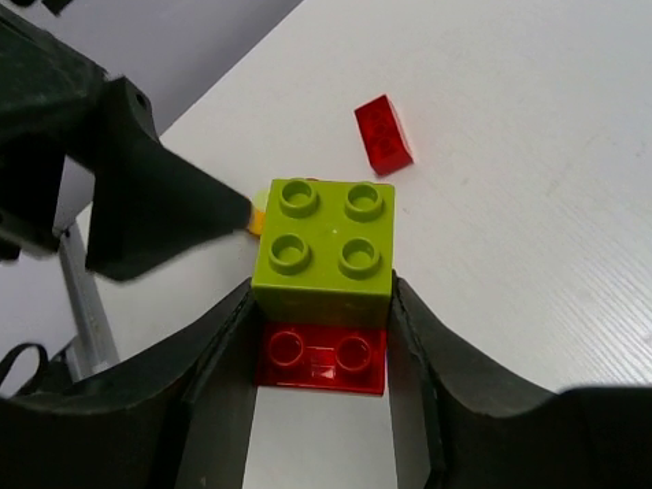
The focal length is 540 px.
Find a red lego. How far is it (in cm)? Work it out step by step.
Position in the image: (389, 155)
Opposite edges: (365, 142), (400, 129)
Size in pixels = sqrt((400 - 365)**2 + (142 - 129)**2) = 37 px
Actual size ~ 3.1 cm
Depth = focal length * actual size / size in pixels = 540 * 3.1 / 37 = 45.2 cm
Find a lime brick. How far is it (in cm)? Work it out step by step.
Position in the image: (325, 260)
Opposite edges: (320, 323), (326, 182)
Size in pixels = sqrt((326 - 320)**2 + (323 - 182)**2) = 141 px
Actual size ~ 3.5 cm
Depth = focal length * actual size / size in pixels = 540 * 3.5 / 141 = 13.4 cm
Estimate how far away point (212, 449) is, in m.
0.088
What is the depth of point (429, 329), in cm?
10.6
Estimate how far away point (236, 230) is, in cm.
20.5
